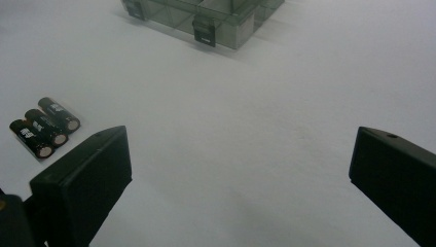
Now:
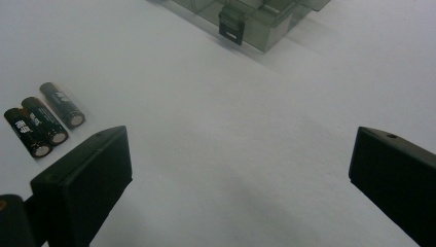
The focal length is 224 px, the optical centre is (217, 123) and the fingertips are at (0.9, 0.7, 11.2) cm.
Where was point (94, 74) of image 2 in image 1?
[85, 87]
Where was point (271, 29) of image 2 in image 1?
[238, 27]
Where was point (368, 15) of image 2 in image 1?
[321, 12]
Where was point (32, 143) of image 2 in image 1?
[36, 145]
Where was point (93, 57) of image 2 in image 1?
[84, 73]
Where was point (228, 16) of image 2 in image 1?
[200, 23]
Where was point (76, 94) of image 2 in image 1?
[70, 105]
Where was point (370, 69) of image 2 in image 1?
[329, 52]
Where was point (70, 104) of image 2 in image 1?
[65, 112]
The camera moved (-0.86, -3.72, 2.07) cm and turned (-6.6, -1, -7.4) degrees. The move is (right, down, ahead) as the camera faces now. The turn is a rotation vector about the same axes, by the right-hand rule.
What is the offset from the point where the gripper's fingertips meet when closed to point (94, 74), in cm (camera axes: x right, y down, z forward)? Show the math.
Match in image 1: (85, 87)
Lens distortion: small
With the camera's turn undone = (85, 87) rotated by (6.6, 1, 7.4) degrees = (94, 43)
Parallax in y = 43 - 74 = -31 px
Pixels from centre = 43 - 123 = -80 px
Depth = (focal length · move down - pixels from centre · move ahead) / parallax = (224 · (-3.72) - (-80) · 2.07) / (-31) = (-833.28 - (-165.6)) / (-31) = -667.68 / (-31) = 21.5 cm
Right of the camera = (x - centre x) · depth / focal length = (94 - 217) · 21.5 / 224 = -11.8 cm
Down from the camera = (y - centre y) · depth / focal length = (74 - 123) · 21.5 / 224 = -4.7 cm
Offset = (right, down, depth) - fingertips = (-11.8, -4.7, 21.5) - (0.9, 0.7, 11.2) = (-12.7, -5.4, 10.3) cm
If I closed now, would that point be between the fingertips? no
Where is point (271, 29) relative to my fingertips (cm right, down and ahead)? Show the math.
Match in image 1: (238, 27)
Lens distortion: small
With the camera's turn undone = (238, 27) rotated by (6.6, 1, 7.4) degrees = (258, -1)
Parallax in y = -1 - 29 = -30 px
Pixels from centre = -1 - 123 = -124 px
Depth = (focal length · move down - pixels from centre · move ahead) / parallax = (224 · (-3.72) - (-124) · 2.07) / (-30) = (-833.28 - (-256.68)) / (-30) = -576.6 / (-30) = 19.2 cm
Right of the camera = (x - centre x) · depth / focal length = (271 - 217) · 19.2 / 224 = 4.6 cm
Down from the camera = (y - centre y) · depth / focal length = (29 - 123) · 19.2 / 224 = -8.1 cm
Offset = (right, down, depth) - fingertips = (4.6, -8.1, 19.2) - (0.9, 0.7, 11.2) = (3.7, -8.8, 8.0) cm
If I closed now, would that point be between the fingertips? no
